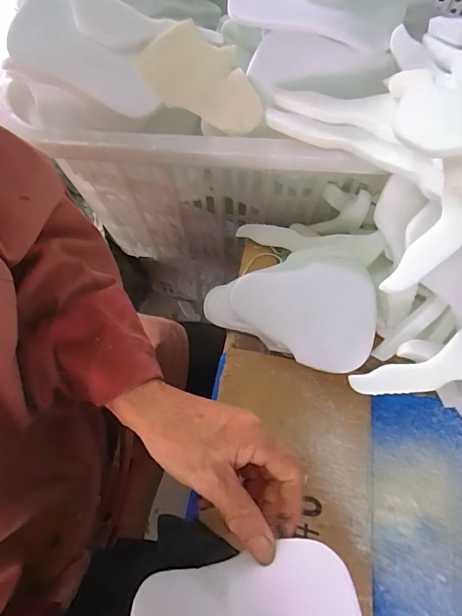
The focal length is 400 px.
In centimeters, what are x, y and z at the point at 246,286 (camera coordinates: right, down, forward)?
(1.4, -2.4, 41.9)

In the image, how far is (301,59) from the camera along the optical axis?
448 mm

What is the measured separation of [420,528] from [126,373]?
1.061 ft

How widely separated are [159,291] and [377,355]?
31.56 inches

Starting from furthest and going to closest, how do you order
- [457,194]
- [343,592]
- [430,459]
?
[430,459], [457,194], [343,592]

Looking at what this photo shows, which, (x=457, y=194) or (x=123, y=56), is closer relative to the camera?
(x=457, y=194)

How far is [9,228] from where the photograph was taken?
267mm

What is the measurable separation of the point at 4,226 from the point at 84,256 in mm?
86

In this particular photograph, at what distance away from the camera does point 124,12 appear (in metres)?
0.42

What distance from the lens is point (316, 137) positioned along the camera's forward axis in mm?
405

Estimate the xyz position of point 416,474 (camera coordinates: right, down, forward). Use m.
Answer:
(0.183, 0.163, 0.441)

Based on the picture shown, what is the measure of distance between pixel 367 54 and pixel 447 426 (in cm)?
40.5

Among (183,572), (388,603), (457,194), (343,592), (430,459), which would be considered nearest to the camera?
(343,592)

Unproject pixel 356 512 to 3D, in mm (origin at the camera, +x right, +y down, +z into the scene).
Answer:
(116, 191, 418)

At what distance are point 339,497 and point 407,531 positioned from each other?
0.07 meters

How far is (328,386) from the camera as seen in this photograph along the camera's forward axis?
0.46 m

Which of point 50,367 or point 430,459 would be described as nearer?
point 50,367

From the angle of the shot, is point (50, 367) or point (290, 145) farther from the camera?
point (290, 145)

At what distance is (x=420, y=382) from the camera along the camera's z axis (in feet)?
1.29

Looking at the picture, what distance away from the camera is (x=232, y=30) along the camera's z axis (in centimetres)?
43.1

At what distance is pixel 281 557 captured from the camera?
281mm

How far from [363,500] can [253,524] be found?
18.3 centimetres

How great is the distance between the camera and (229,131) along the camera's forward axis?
1.387ft
